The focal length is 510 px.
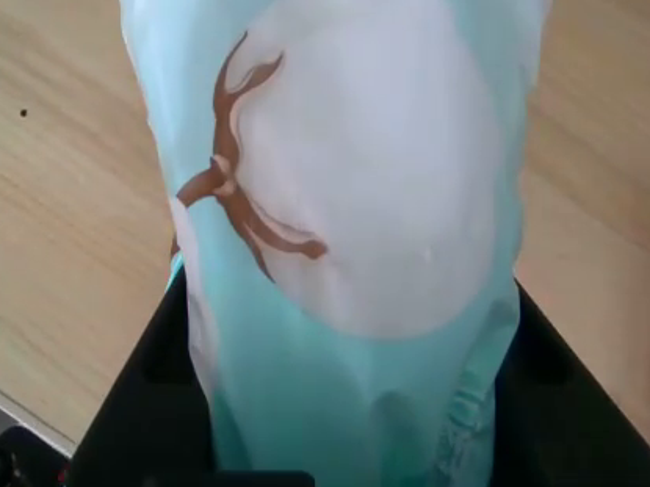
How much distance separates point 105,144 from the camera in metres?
0.231

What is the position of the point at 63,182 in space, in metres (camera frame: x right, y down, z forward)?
(-0.117, -0.027, 0.222)

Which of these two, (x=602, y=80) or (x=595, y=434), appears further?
(x=602, y=80)

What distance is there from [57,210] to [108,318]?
0.176ft

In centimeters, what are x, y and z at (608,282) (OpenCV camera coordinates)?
(14.6, 2.0, 27.1)

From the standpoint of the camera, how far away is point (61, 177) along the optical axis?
223mm

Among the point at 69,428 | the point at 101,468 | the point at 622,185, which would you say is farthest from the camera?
the point at 622,185

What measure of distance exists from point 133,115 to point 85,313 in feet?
0.311

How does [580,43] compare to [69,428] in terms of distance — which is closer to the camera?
[69,428]

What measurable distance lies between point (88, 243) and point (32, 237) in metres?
0.024

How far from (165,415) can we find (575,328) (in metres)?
0.236

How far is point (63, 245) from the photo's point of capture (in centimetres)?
21.5

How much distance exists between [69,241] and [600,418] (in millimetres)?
208

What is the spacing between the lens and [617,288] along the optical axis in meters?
0.271

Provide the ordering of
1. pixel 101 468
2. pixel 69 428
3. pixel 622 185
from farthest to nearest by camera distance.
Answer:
pixel 622 185 > pixel 69 428 > pixel 101 468

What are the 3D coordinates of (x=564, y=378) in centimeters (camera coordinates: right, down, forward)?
(3.8, 2.2, 8.3)

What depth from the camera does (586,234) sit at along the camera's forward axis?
0.905 ft

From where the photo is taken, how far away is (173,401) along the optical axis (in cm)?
7.6

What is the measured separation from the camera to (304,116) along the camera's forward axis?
71 mm

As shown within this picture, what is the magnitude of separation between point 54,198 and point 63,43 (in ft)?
0.260

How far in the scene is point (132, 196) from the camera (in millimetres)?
227

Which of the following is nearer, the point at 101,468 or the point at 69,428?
the point at 101,468

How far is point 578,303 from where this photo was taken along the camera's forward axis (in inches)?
10.32
